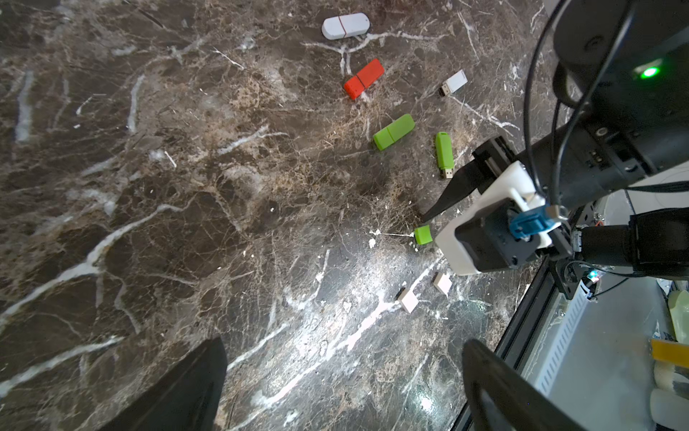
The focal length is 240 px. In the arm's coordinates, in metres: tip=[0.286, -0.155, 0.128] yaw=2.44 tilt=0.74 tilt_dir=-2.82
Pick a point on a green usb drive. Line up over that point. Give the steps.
Green usb drive: pixel (444, 153)
Going straight down, the gripper lands at: (279, 300)
Error right in the picture ≈ 0.196 m
Error up in the picture ≈ 0.150 m
Picture right, in the arm's axes = (cos(yaw), sin(yaw)) = (cos(2.44), sin(2.44)) = (-0.764, 0.645)
Picture up, in the arm's axes = (-sin(yaw), cos(yaw)) = (-0.645, -0.764)
Move = error right × picture right + error up × picture up = 0.196 × (-0.764, 0.645) + 0.150 × (-0.645, -0.764) = (-0.246, 0.012) m
Goal = tip + move = (0.286, -0.155) + (-0.246, 0.012) = (0.040, -0.143) m
Length of the move = √((-0.246)² + 0.012²) = 0.246 m
Lined up before moving (within 0.02 m)? 0.246 ≥ 0.02, so no
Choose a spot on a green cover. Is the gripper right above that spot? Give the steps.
Green cover: pixel (423, 235)
Going straight down, the gripper lands at: (279, 300)
Error right in the picture ≈ 0.159 m
Error up in the picture ≈ 0.054 m
Picture right, in the arm's axes = (cos(yaw), sin(yaw)) = (cos(2.44), sin(2.44)) = (-0.764, 0.645)
Picture up, in the arm's axes = (-sin(yaw), cos(yaw)) = (-0.645, -0.764)
Move = error right × picture right + error up × picture up = 0.159 × (-0.764, 0.645) + 0.054 × (-0.645, -0.764) = (-0.156, 0.061) m
Goal = tip + move = (0.286, -0.155) + (-0.156, 0.061) = (0.130, -0.094) m
Length of the move = √((-0.156)² + 0.061²) = 0.168 m
Lined up (within 0.02 m)? 0.168 ≥ 0.02, so no
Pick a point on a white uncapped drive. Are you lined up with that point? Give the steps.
White uncapped drive: pixel (454, 81)
Going straight down, the gripper lands at: (279, 300)
Error right in the picture ≈ 0.223 m
Error up in the picture ≈ 0.249 m
Picture right, in the arm's axes = (cos(yaw), sin(yaw)) = (cos(2.44), sin(2.44)) = (-0.764, 0.645)
Picture up, in the arm's axes = (-sin(yaw), cos(yaw)) = (-0.645, -0.764)
Move = error right × picture right + error up × picture up = 0.223 × (-0.764, 0.645) + 0.249 × (-0.645, -0.764) = (-0.331, -0.046) m
Goal = tip + move = (0.286, -0.155) + (-0.331, -0.046) = (-0.045, -0.201) m
Length of the move = √((-0.331)² + (-0.046)²) = 0.334 m
Lined up (within 0.02 m)? 0.334 ≥ 0.02, so no
